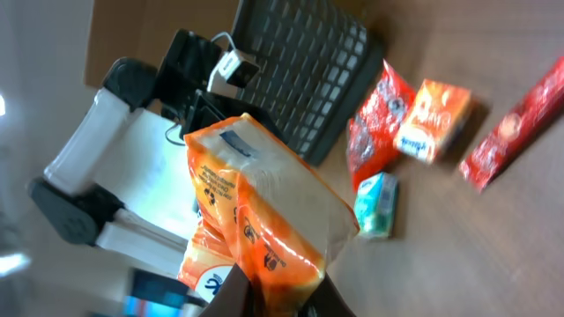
(1) If the hand sits mid-frame, which side of it, right or left, has less room to spare because of the red sachet near (530, 117)?
Solution: Right.
(2) If the camera were pointing due south, would the red sachet near (530, 117) be east or west of the orange packet near (437, 114)?
Solution: West.
(3) If the orange packet near (437, 114) were pushed directly away from the centre of the photo, which way would it move in the image, left or right?
Solution: Right.
